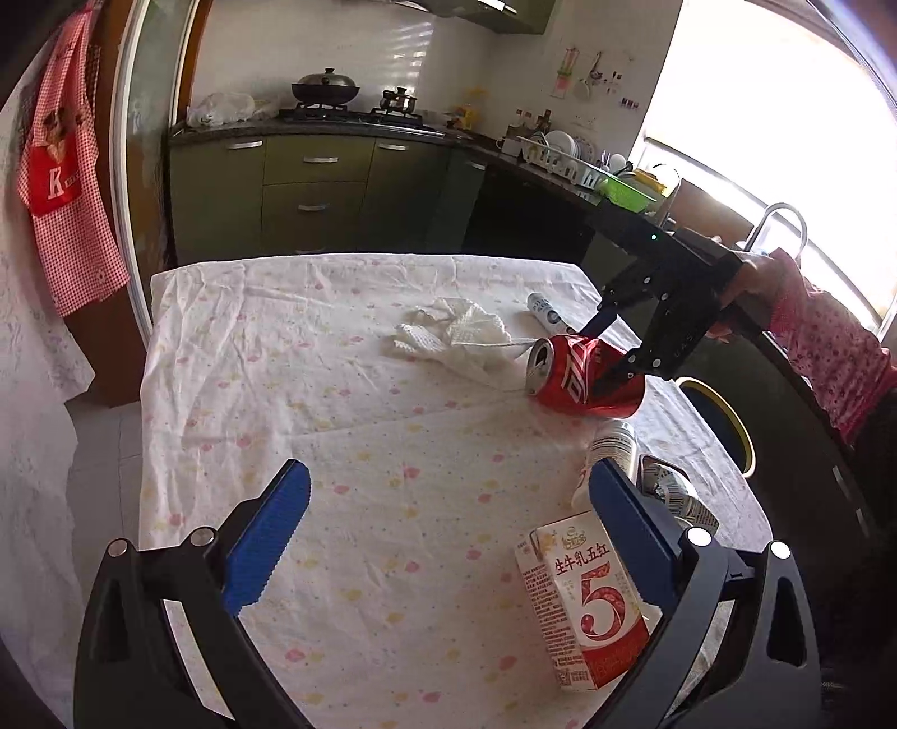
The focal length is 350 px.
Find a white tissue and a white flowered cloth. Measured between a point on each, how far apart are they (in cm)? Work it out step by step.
White tissue: at (453, 332), depth: about 33.8 cm
White flowered cloth: at (393, 613), depth: about 15.8 cm
Offset across the image: about 17.8 cm
Depth offset = 33.8 - 15.8 = 18.0 cm
Straight-line distance = sqrt(offset across the image^2 + depth offset^2) = sqrt(17.8^2 + 18.0^2) = 25.3 cm
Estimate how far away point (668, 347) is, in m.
0.220
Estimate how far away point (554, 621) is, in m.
0.155
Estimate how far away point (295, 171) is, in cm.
113.2
